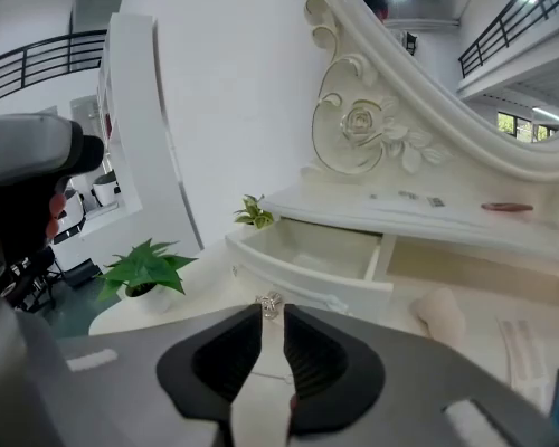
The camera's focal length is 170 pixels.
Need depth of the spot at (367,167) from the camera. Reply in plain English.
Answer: The spot at (367,167) lies at roughly 23.6 cm from the camera.
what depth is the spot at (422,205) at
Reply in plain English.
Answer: The range from the camera to the spot at (422,205) is 15.8 cm.
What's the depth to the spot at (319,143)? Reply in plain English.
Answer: The depth of the spot at (319,143) is 26.0 cm.
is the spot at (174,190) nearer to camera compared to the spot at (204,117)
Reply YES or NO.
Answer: NO
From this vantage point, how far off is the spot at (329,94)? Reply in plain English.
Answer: The spot at (329,94) has a depth from the camera of 21.7 cm.
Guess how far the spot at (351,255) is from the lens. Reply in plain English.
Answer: The z-distance from the camera to the spot at (351,255) is 19.1 cm.
